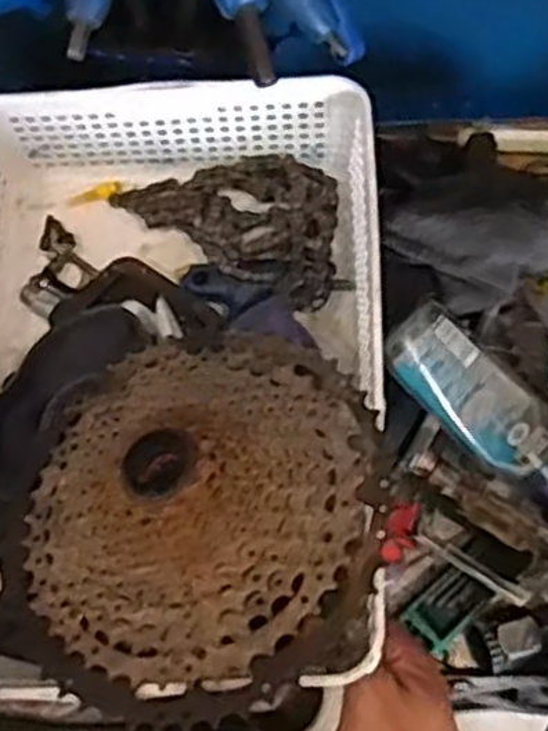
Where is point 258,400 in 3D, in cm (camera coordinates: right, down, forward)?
(-0.8, 1.6, 45.8)

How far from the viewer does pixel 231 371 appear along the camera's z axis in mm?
478

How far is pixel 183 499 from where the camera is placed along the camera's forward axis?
16.29 inches

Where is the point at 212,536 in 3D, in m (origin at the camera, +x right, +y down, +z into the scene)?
(-0.027, 0.073, 0.417)

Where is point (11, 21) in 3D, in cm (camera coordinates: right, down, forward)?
(-18.2, -23.9, 62.3)

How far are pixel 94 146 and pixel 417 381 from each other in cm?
25.2

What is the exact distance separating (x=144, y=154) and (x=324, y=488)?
26.6 cm

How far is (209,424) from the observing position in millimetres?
437

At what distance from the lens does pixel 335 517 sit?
16.71 inches

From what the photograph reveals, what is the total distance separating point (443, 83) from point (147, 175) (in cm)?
24.8

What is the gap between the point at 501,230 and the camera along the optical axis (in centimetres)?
57.3

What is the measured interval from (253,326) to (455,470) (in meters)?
0.19

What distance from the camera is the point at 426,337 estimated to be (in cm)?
59.2

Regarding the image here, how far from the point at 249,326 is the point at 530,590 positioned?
237mm

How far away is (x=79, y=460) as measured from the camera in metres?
0.47

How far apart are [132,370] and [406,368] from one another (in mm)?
187

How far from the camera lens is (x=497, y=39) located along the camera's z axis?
0.67 metres

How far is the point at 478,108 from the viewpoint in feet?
2.34
